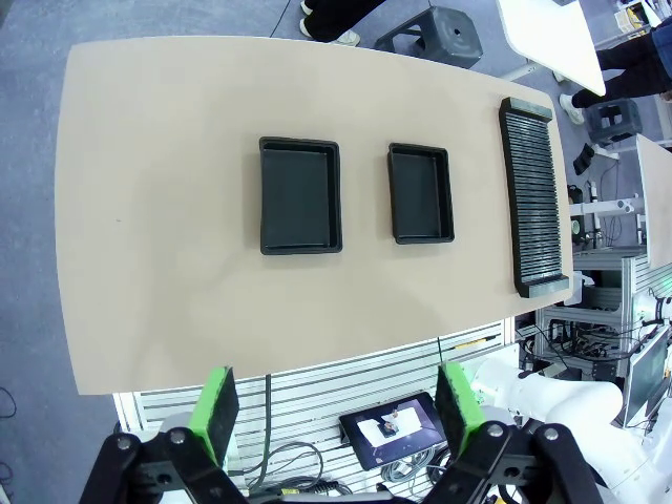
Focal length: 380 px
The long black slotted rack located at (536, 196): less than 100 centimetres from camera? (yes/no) Yes.
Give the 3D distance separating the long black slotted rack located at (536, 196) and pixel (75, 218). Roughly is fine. 97 centimetres.
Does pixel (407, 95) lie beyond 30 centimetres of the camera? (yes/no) Yes.
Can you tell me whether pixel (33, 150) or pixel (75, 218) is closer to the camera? Pixel (75, 218).
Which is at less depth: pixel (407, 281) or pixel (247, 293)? Pixel (247, 293).
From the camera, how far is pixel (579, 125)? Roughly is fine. 244 centimetres.
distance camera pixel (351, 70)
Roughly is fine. 67 centimetres.
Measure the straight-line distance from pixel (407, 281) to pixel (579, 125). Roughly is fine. 271 centimetres.
